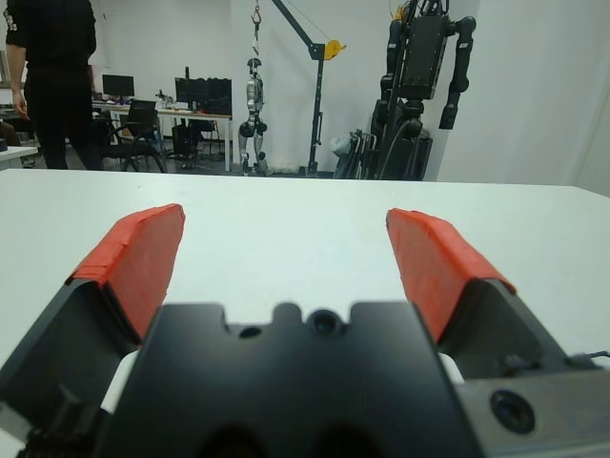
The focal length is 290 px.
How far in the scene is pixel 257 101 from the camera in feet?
12.223

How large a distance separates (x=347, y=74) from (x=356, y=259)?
13.574ft

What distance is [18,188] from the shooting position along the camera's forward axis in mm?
538

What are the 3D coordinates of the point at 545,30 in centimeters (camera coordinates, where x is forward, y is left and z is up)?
(270.4, -256.5, 207.9)

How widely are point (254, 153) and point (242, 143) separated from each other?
22.0 cm

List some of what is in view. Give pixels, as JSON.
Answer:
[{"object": "stand", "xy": [317, 116]}]

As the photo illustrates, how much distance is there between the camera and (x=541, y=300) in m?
0.303

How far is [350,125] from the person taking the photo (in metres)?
4.047

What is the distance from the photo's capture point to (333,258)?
0.362 metres

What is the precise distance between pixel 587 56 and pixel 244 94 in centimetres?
378.8

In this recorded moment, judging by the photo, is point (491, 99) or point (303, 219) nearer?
point (303, 219)

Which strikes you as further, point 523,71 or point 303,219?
point 523,71

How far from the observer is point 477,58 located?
2.898 meters

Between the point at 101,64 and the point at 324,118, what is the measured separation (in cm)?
348.0

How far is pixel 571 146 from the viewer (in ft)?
10.071

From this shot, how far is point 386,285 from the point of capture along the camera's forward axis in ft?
1.013

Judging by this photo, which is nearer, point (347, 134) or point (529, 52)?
point (529, 52)

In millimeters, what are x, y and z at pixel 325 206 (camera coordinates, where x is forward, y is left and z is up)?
(570, -77, 67)
